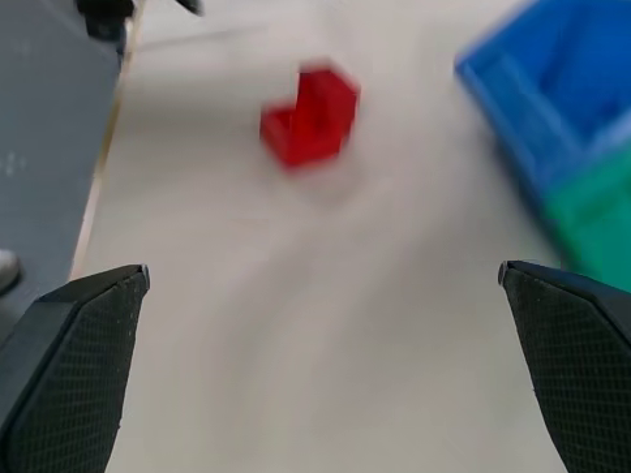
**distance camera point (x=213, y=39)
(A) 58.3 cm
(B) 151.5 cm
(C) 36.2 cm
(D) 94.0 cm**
C

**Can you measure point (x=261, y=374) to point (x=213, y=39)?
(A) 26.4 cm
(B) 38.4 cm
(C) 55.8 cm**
A

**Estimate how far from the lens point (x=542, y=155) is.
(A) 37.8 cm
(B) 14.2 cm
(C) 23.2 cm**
C

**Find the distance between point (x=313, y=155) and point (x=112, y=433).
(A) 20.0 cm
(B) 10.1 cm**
A

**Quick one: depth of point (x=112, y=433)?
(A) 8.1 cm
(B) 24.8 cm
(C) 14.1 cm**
A

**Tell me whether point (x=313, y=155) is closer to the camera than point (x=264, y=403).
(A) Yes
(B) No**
B

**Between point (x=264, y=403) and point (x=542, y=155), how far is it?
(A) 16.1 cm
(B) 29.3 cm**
A

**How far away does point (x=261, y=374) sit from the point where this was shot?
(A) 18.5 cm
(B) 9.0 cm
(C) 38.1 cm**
A

